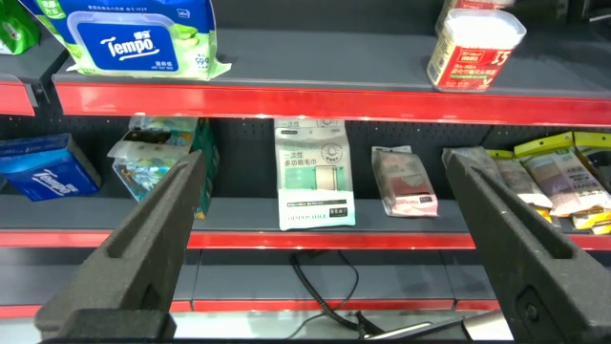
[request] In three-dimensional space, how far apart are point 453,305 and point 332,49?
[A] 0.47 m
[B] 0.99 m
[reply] B
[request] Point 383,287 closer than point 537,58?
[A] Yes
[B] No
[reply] B
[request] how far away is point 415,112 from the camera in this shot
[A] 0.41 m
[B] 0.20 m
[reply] A
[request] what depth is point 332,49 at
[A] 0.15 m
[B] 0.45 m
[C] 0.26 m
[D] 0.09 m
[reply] B
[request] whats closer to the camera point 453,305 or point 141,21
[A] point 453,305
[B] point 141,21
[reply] B
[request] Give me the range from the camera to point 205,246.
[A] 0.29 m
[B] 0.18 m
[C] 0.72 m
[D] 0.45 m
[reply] C
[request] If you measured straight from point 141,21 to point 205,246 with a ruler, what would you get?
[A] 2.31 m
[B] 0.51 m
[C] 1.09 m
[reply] B
